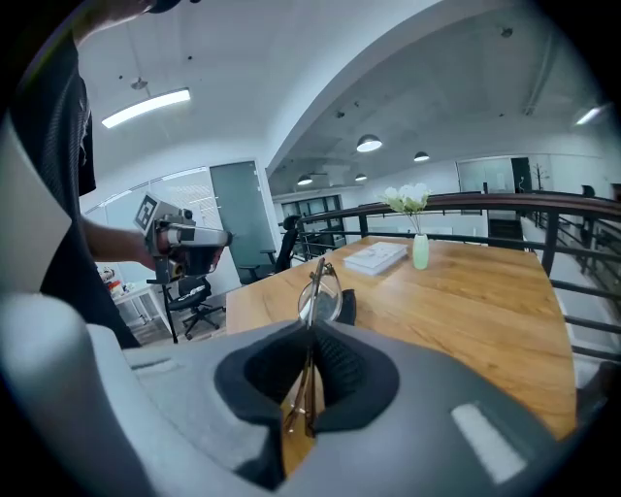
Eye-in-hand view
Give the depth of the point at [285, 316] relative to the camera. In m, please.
0.40 m
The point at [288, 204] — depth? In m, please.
5.86 m
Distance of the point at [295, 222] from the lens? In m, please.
1.64 m
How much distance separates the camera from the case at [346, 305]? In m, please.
0.34 m
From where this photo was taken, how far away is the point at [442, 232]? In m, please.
4.05 m
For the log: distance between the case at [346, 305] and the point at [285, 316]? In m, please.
0.19 m
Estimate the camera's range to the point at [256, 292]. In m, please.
0.59 m
